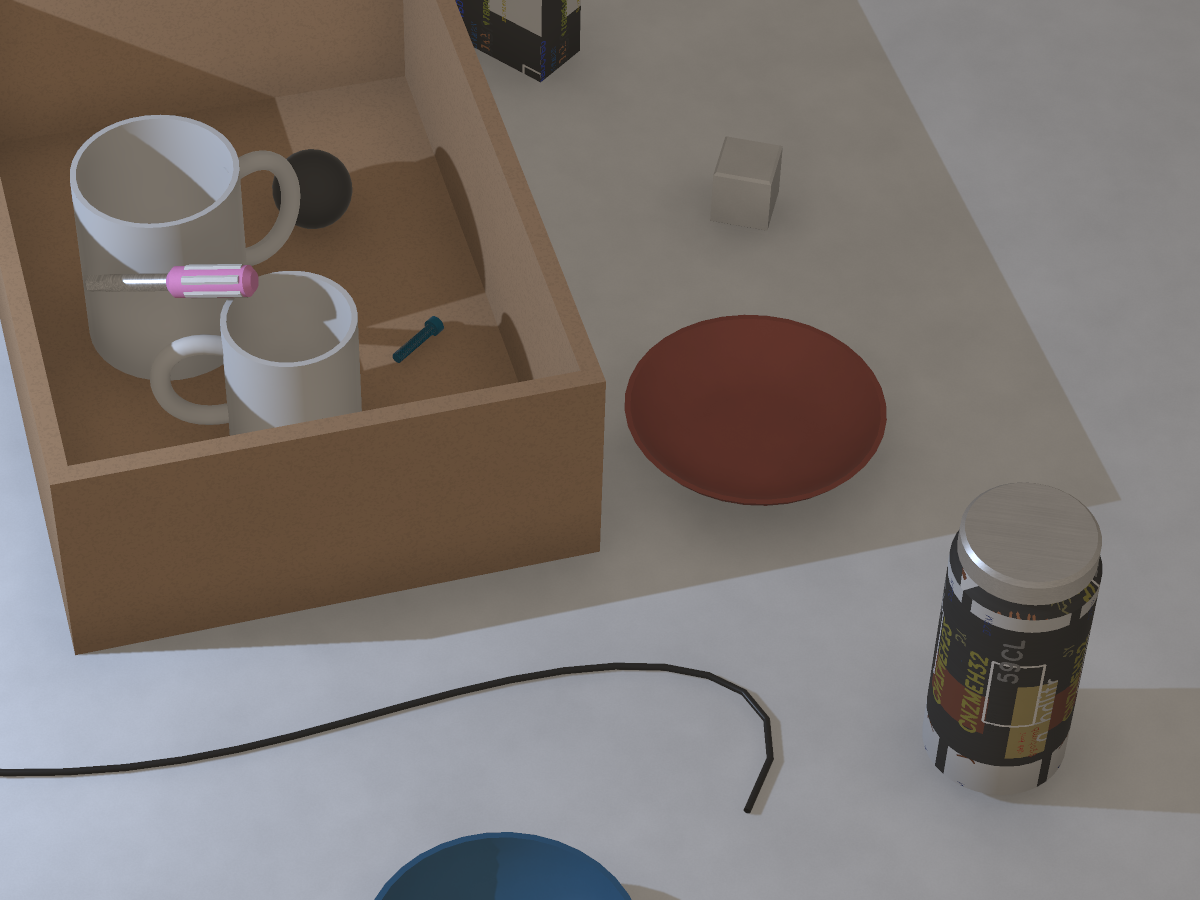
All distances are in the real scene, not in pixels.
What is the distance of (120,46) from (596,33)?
0.281 metres

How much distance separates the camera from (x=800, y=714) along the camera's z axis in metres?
1.524

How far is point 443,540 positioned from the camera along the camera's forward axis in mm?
1553

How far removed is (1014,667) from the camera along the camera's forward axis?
1420 mm

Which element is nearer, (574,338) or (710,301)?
(574,338)

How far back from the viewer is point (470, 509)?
154.2 centimetres

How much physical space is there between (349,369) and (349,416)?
0.097m

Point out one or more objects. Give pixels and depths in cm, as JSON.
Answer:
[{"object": "mug", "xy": [274, 333], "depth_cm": 162.1}, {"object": "ball", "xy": [318, 188], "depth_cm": 171.0}]

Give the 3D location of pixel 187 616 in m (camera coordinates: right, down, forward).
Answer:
(-0.197, 0.079, 1.541)

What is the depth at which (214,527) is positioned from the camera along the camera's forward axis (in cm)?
150.1

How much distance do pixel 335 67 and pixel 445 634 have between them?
15.93 inches

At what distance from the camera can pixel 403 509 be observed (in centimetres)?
152.9

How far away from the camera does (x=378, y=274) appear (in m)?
1.718

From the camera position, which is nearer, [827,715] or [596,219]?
[827,715]

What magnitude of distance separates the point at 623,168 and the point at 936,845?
0.479 meters

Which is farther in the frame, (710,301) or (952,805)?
(710,301)

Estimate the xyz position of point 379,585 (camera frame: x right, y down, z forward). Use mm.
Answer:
(-107, 66, 1564)

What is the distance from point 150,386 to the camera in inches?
65.24
